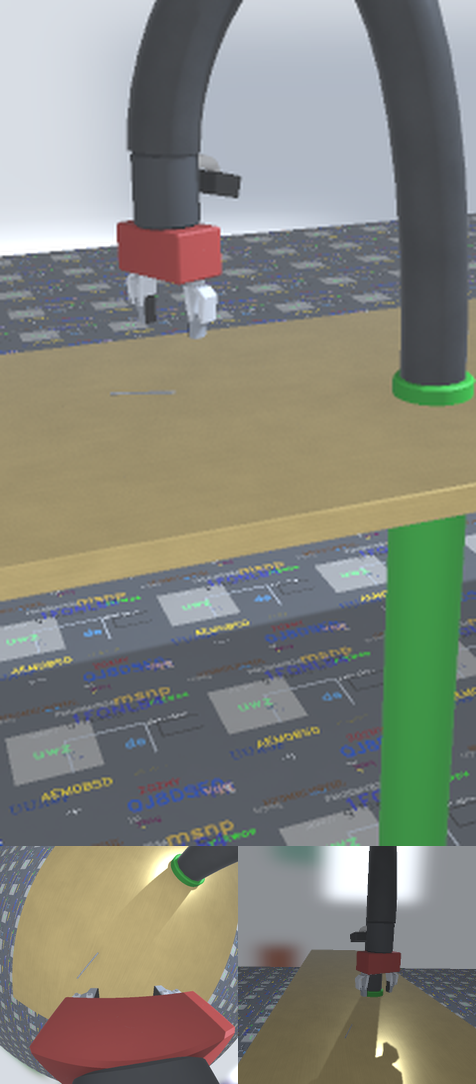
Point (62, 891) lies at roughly 0.188 m from the camera.
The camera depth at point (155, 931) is 0.213 m.
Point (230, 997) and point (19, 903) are 3.130 m apart.
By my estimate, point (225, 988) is 1.086 m from the camera.
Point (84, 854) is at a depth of 0.164 m.
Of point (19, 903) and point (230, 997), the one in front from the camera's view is point (19, 903).
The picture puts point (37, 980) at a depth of 0.237 m.
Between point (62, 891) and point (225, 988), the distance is 1.925 m.
